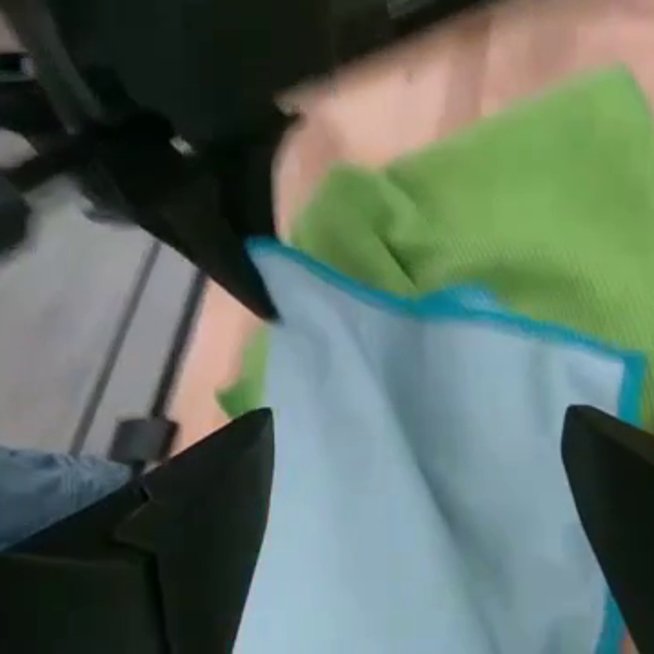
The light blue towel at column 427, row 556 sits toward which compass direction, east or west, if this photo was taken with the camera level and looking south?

West.

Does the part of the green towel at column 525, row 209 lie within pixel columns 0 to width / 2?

No.

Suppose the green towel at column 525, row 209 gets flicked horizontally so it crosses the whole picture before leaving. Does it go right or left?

Left.

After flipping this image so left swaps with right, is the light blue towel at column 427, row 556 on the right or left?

Left.

